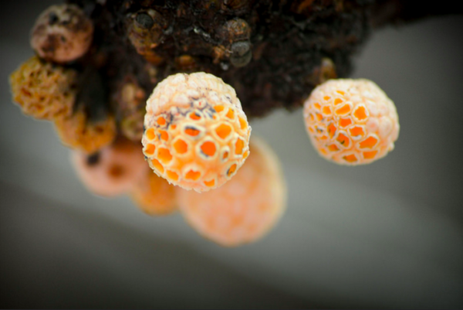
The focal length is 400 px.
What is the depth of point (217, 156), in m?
0.069
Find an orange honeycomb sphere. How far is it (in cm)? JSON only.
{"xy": [194, 131], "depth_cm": 6.8}
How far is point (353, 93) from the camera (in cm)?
8.4
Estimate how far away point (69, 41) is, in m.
0.092
